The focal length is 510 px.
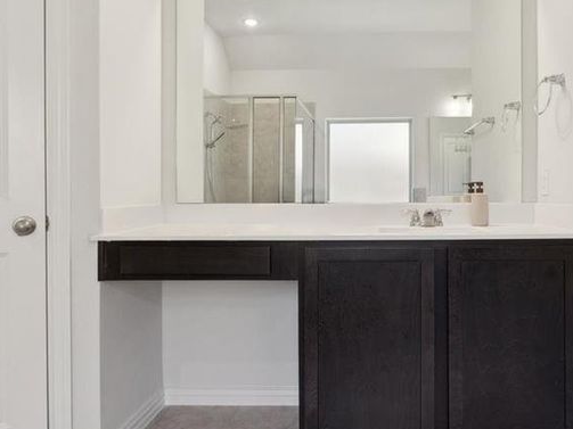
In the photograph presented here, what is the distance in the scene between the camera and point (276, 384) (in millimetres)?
2475

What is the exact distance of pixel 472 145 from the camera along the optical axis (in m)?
2.25

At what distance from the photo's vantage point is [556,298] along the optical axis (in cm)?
167

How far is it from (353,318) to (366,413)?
0.34 meters

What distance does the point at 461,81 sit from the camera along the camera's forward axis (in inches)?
88.7

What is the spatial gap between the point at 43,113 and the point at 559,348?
1.94 metres

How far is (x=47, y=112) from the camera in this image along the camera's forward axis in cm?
184

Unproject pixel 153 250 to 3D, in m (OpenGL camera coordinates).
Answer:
(-0.46, -0.13, -1.91)

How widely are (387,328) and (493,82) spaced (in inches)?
50.0

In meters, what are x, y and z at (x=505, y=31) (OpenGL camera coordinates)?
(1.02, 0.85, -2.21)

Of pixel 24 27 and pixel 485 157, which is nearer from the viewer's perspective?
pixel 24 27

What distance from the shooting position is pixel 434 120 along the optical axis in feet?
7.48

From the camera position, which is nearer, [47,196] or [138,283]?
[47,196]

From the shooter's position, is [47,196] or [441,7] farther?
[441,7]

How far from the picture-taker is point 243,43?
2430mm

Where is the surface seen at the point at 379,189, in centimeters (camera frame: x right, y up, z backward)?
(44, 12, -233)

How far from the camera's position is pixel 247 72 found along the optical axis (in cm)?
243

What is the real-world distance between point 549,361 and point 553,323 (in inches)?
5.2

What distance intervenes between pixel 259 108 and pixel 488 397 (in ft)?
5.18

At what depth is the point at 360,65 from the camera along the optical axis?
7.71ft

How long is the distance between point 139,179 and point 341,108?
0.94 meters
